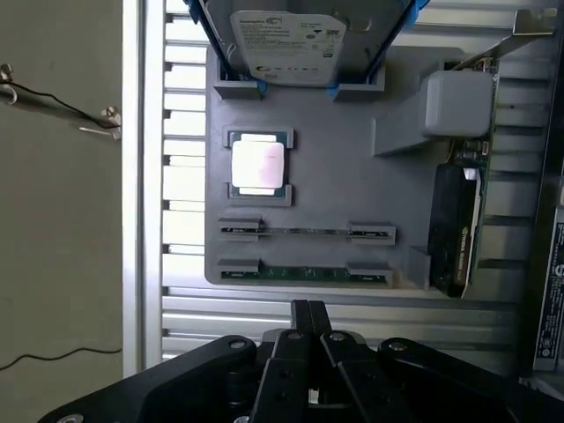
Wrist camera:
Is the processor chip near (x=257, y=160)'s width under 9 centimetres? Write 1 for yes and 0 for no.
1
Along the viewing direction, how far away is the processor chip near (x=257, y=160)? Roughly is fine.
28 centimetres
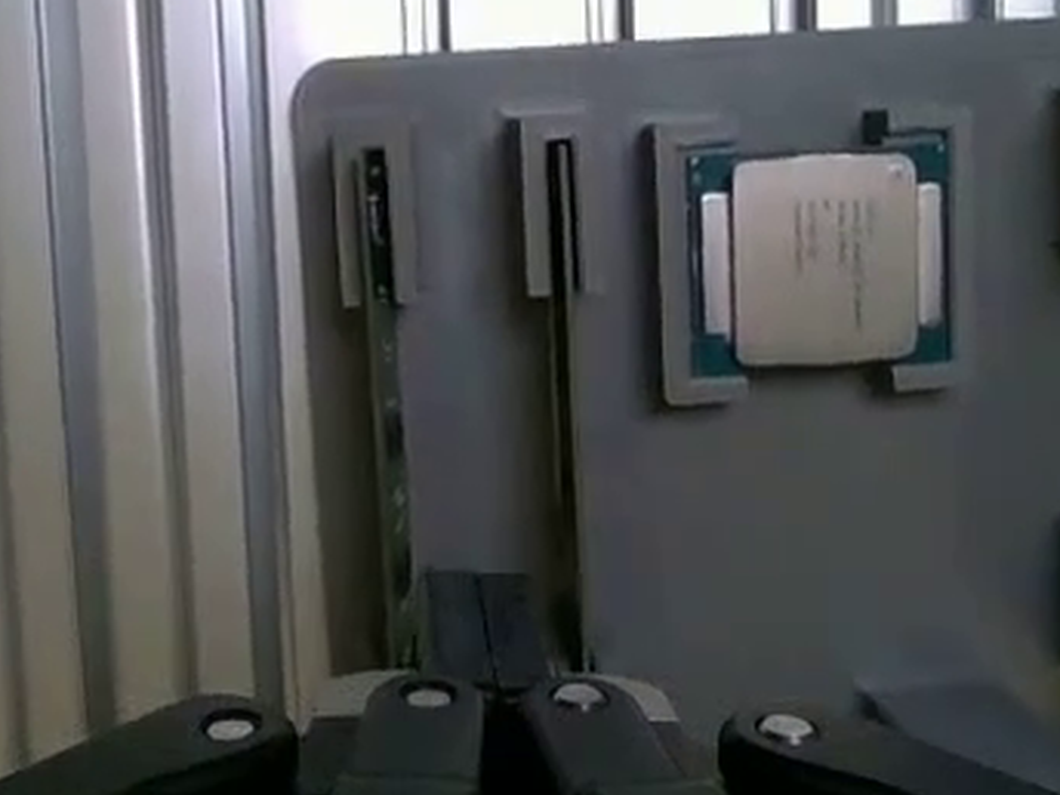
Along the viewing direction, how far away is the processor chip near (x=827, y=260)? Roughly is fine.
24 centimetres
